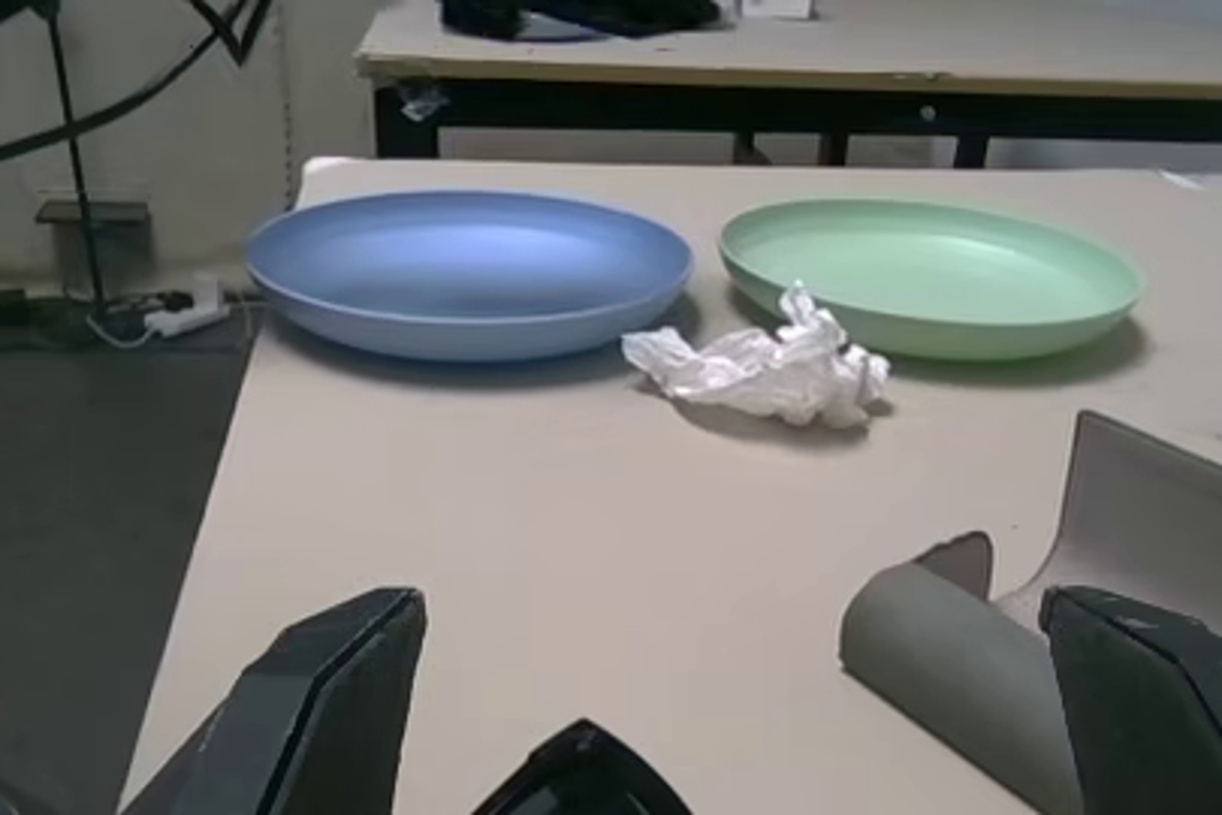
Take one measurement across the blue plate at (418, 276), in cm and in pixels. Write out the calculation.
True size ≈ 17.9 cm
Edge pixels: (254, 276), (689, 276)
Apparent size = 689 - 254 = 435 px
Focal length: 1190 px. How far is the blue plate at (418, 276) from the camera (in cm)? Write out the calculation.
Distance = focal length × true size / apparent size = 1190 × 17.9 / 435 = 49.0 cm
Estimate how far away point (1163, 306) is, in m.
0.573
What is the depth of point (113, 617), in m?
1.598
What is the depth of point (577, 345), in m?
0.449
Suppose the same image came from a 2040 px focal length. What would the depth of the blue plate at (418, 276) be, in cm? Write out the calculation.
Distance = focal length × true size / apparent size = 2040 × 17.9 / 435 = 83.9 cm
